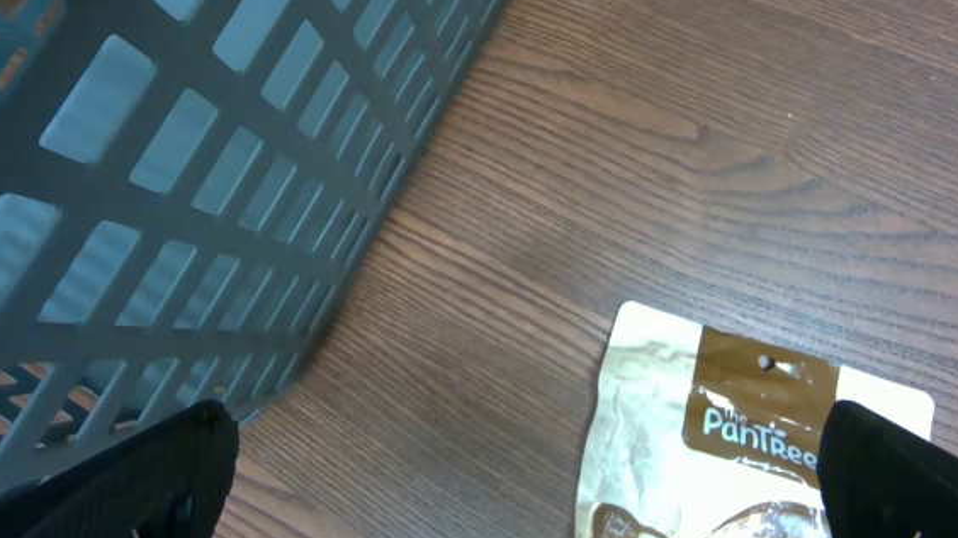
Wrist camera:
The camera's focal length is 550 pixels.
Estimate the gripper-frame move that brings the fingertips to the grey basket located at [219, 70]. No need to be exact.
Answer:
Left by 8 centimeters, up by 5 centimeters, forward by 7 centimeters
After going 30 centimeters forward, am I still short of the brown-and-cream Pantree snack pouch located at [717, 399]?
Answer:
No
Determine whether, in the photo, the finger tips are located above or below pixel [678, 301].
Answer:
Below
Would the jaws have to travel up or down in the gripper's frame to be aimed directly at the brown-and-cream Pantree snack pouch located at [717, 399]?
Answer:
Down
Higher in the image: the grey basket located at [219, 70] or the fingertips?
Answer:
The grey basket located at [219, 70]
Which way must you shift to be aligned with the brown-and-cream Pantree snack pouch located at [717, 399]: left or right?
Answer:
Right
